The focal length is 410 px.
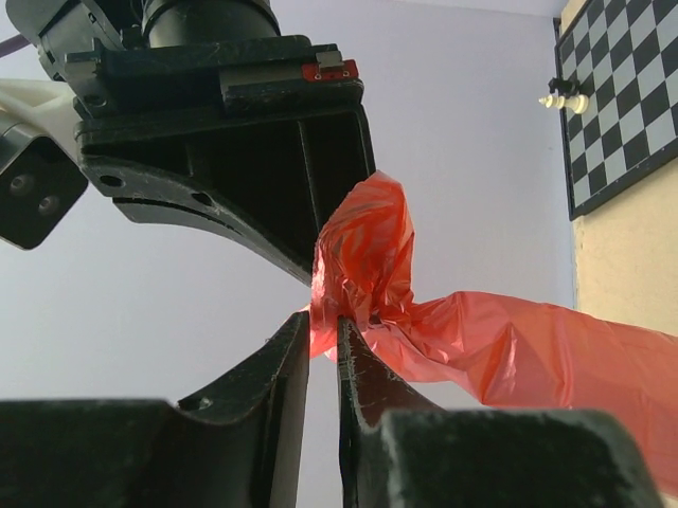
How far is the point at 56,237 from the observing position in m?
0.62

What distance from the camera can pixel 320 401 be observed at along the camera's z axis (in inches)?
23.53

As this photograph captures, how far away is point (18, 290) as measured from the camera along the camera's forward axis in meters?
0.60

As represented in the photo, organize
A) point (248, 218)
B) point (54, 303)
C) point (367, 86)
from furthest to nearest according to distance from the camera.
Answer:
point (367, 86) > point (54, 303) > point (248, 218)

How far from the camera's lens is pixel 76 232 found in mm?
625

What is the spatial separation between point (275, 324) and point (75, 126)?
1.610ft

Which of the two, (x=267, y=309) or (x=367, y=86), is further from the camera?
(x=367, y=86)

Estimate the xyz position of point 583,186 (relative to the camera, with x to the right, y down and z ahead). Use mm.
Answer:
(334, -99, 575)

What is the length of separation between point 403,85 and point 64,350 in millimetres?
681

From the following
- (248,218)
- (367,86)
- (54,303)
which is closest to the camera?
(248,218)

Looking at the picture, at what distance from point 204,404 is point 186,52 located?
4.69 inches

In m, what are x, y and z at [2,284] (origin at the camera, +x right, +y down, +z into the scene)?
(-0.507, 0.040, 0.603)

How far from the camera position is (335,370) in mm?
608

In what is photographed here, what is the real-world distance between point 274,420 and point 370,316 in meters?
0.08

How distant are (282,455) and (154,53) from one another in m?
0.13

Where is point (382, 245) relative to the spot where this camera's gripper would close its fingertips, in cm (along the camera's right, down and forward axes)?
(2.2, -2.9, 0.3)

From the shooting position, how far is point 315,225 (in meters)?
0.15

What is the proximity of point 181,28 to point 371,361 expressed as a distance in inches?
5.66

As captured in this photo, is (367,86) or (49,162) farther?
(367,86)

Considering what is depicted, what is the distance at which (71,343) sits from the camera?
588 millimetres

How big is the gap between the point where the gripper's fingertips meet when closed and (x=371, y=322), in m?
0.02

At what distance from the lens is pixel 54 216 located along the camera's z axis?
0.18 m

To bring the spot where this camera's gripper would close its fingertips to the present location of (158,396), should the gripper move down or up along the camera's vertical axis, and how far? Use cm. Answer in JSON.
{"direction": "down", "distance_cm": 17.1}

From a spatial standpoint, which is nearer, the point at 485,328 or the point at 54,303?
the point at 485,328

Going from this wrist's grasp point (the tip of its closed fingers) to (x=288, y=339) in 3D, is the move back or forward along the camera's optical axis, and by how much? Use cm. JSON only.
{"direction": "back", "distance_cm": 3.1}

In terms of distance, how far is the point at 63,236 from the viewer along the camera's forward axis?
2.042ft

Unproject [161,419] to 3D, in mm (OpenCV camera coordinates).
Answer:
(-16, 14, 35)
